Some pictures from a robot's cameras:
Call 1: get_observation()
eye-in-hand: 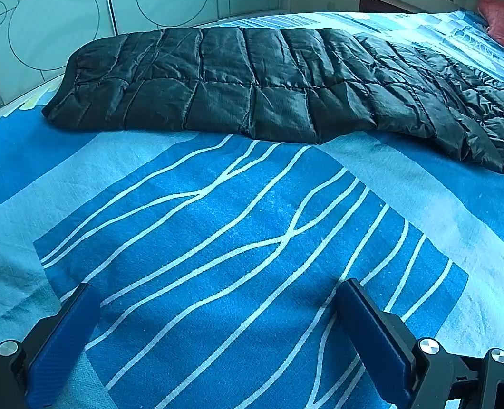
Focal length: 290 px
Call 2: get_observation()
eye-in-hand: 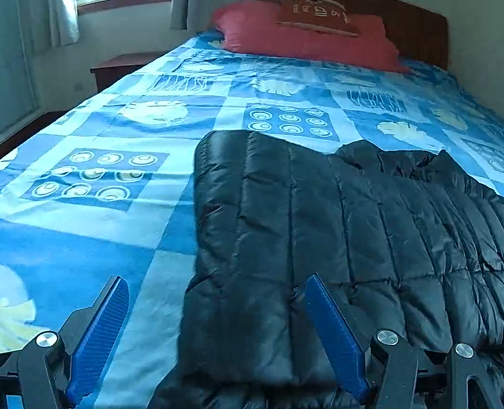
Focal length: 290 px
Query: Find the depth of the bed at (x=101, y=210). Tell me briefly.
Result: Around 26.4 cm.
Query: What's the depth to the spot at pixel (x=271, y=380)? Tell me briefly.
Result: Around 12.3 cm.
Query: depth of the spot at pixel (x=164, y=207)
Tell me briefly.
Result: About 27.7 cm.
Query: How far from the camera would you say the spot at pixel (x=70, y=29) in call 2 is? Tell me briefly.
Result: Estimated at 131.0 cm.
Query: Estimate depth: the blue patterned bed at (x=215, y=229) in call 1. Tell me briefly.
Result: About 11.6 cm from the camera.
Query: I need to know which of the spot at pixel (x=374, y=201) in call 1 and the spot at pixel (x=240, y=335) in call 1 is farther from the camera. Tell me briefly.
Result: Farther: the spot at pixel (x=374, y=201) in call 1
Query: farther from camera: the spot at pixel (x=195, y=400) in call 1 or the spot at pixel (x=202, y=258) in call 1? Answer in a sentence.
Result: The spot at pixel (x=202, y=258) in call 1 is the farther one.
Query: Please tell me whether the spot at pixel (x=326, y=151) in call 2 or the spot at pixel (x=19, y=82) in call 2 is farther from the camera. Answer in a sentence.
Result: The farther one is the spot at pixel (x=19, y=82) in call 2.
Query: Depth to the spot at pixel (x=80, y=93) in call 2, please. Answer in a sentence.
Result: That's 166.3 cm.
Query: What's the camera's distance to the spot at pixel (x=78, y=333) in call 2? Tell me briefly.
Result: Looks like 6.9 cm.
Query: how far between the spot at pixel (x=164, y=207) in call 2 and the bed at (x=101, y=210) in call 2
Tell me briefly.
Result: ~6.6 cm
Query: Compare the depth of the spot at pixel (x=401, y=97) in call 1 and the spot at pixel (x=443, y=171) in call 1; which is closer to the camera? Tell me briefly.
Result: Closer: the spot at pixel (x=443, y=171) in call 1
